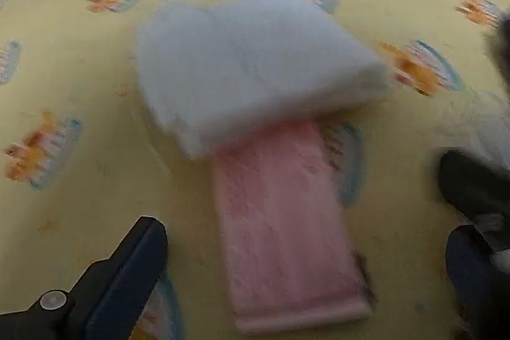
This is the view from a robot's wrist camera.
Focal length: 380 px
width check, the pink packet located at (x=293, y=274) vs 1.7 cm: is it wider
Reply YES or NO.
YES
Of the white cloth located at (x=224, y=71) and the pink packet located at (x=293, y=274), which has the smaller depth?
the pink packet
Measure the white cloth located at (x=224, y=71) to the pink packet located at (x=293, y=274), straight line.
about 7.1 cm
